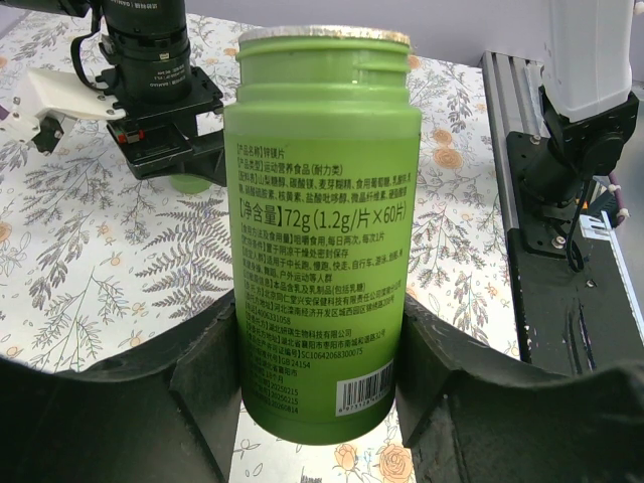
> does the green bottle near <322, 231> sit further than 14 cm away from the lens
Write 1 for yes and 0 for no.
0
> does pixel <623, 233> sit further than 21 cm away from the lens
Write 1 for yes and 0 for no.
1
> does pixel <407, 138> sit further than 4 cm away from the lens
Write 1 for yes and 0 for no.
1
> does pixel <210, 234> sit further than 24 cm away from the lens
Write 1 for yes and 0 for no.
1
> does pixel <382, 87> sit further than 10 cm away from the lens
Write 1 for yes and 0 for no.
0
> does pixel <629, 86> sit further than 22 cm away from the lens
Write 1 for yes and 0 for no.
1
